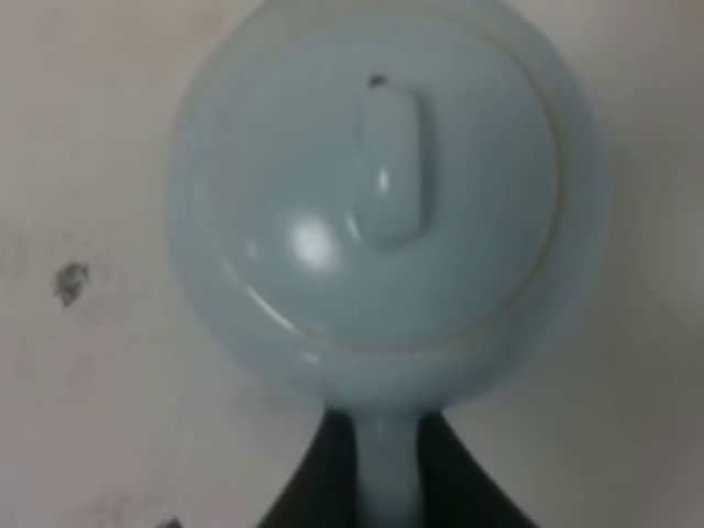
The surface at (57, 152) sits 18.9 cm from the camera.
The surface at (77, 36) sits 18.5 cm from the camera.
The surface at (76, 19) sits 18.4 cm from the camera.
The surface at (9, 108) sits 18.4 cm from the camera.
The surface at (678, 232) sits 24.9 cm from the camera.
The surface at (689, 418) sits 26.9 cm from the camera.
